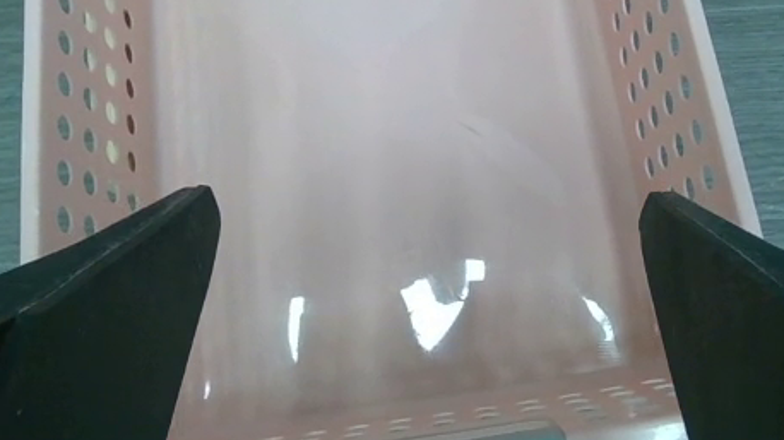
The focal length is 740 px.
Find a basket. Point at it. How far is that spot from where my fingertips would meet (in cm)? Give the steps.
Where the fingertips would meet: at (422, 208), depth ≈ 14.9 cm
Basket: at (368, 31), depth ≈ 31.7 cm
Forward = object depth - fingertip depth = 31.7 - 14.9 = 16.8 cm
Right of the fingertips ≈ -2.6 cm
Down from the fingertips ≈ -5.5 cm
Straight-line distance = √(forward² + right² + down²) = √(16.8² + (-2.6)² + (-5.5)²) = 17.9 cm
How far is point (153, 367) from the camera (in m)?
0.119
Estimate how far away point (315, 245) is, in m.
0.292
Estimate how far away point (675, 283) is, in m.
0.131
